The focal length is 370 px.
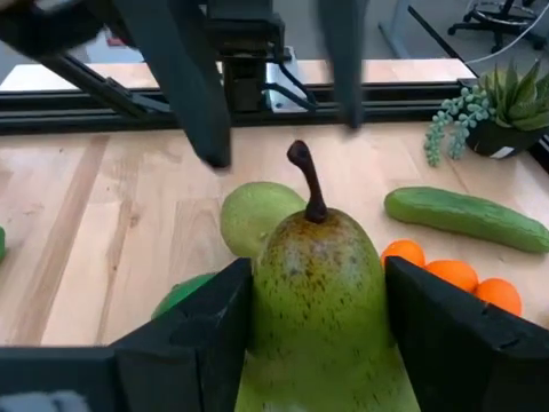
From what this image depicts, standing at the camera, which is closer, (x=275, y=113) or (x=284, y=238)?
(x=284, y=238)

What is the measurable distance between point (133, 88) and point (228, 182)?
225 millimetres

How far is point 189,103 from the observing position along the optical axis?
0.260 ft

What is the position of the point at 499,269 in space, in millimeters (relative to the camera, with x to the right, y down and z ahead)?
(213, 60, 343)

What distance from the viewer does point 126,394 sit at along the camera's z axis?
38 millimetres

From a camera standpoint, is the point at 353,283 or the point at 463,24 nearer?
the point at 353,283

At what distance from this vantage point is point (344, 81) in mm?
75

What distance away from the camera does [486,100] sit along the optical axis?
0.41m

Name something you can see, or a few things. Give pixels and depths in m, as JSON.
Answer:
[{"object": "green pear", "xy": [316, 291], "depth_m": 0.084}]

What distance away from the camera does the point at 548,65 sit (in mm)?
2426

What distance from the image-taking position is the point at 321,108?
48.9cm

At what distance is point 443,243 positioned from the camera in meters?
0.36

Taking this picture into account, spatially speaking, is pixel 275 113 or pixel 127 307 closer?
pixel 127 307

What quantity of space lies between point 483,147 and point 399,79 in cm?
18.3

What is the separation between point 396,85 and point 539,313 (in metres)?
0.35

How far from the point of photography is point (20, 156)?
17.17 inches

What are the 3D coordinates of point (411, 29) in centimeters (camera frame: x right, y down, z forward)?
(103.4, -133.6, 276.0)

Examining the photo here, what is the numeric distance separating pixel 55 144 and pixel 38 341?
0.26 meters
